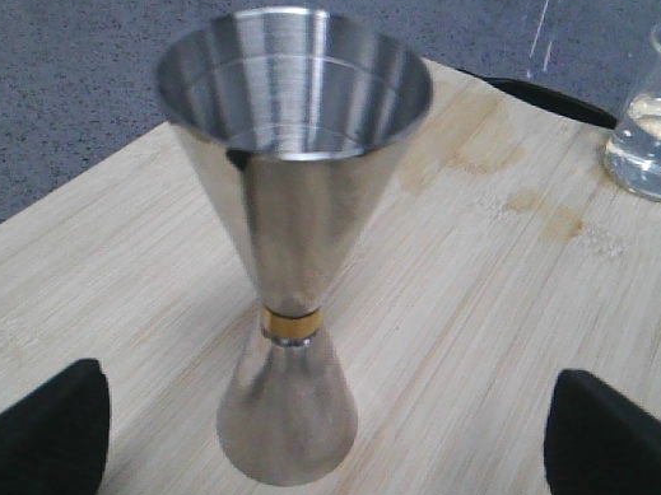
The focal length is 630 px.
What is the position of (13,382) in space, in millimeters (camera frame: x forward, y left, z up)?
(190, 94, -40)

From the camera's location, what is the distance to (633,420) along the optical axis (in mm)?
94

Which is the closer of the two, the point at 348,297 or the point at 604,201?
the point at 348,297

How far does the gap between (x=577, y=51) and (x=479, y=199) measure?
0.19m

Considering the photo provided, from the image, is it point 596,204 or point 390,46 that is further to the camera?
point 596,204

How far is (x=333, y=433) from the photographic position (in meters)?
0.17

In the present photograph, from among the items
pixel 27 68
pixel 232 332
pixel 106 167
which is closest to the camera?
pixel 232 332

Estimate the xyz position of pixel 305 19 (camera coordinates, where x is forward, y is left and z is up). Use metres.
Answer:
(0.114, 0.005, 0.042)

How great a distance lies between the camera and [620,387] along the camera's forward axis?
203 mm

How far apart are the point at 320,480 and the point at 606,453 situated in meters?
0.10

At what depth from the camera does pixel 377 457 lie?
0.593ft

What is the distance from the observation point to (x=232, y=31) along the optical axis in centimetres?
11.3

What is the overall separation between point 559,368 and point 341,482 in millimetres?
82

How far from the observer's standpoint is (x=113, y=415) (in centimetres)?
18.5

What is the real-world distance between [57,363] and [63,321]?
16 millimetres

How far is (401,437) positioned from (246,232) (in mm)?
102

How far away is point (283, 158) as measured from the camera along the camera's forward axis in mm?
89

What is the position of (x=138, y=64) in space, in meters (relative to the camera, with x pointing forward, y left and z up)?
(0.352, 0.108, 0.103)

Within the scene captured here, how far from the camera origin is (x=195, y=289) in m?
0.22

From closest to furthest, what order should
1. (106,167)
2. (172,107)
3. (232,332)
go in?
(172,107)
(232,332)
(106,167)

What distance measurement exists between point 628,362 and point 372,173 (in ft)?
0.50

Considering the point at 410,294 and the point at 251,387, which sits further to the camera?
the point at 410,294

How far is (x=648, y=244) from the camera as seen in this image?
249 millimetres
